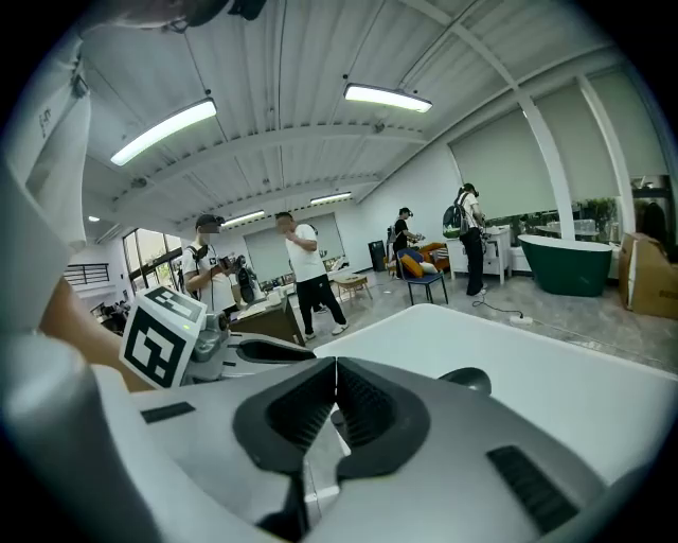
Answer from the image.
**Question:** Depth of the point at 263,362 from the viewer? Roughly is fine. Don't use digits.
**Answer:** Fourteen centimetres.

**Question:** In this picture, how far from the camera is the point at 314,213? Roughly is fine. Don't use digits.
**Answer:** Four hundred fifty-five centimetres.

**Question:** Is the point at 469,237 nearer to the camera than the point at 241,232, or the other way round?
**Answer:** The point at 469,237.

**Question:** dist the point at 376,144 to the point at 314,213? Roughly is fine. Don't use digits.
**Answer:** Two hundred fifty-eight centimetres.

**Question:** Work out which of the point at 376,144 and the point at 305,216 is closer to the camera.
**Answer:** The point at 376,144.

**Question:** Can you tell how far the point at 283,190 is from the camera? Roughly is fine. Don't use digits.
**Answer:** Three hundred thirty-three centimetres.

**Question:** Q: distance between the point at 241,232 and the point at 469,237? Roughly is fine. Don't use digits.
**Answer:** Five hundred thirteen centimetres.

